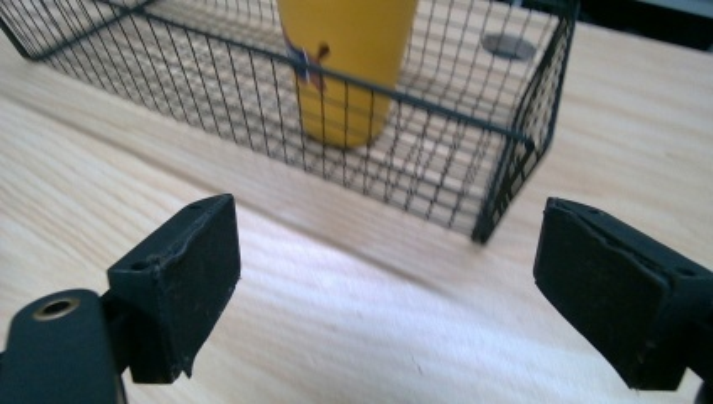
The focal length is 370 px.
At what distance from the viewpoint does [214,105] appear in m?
0.27

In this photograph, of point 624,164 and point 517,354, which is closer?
point 517,354

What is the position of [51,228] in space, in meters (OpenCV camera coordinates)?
(-0.167, 0.014, 0.199)

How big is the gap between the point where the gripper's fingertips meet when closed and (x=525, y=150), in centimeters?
7.0

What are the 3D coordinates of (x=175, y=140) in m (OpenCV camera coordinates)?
(-0.120, -0.041, 0.243)

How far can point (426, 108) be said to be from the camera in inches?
5.89

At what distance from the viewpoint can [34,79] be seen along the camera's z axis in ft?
0.92

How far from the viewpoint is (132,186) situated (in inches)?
8.60

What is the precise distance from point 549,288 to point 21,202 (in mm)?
269

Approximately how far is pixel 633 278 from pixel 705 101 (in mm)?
342

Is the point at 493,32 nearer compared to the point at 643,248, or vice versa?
the point at 643,248

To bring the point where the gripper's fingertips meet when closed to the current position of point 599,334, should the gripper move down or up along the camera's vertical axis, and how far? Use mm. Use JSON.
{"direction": "down", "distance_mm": 19}

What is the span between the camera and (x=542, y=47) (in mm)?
334

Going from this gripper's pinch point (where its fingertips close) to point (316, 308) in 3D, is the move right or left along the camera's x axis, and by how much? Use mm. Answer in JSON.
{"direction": "left", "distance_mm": 28}

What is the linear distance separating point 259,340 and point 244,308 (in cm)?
1.8

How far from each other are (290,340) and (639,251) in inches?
5.57

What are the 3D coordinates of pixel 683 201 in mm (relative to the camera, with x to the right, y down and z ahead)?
(205, 0, 227)

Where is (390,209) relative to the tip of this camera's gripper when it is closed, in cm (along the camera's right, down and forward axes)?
(1.2, -0.2, 10.2)

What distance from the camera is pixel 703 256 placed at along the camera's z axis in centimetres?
20.2

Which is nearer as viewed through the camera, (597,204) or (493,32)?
(597,204)

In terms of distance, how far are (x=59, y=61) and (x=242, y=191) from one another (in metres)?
0.21

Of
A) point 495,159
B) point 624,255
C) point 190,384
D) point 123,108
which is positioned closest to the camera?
point 624,255

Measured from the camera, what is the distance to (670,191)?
23.2 centimetres

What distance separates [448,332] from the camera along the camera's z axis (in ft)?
0.56

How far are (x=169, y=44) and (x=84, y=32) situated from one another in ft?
0.25

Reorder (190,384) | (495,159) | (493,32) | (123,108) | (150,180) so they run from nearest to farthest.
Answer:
(190,384), (150,180), (495,159), (123,108), (493,32)

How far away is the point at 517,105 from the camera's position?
0.921 ft
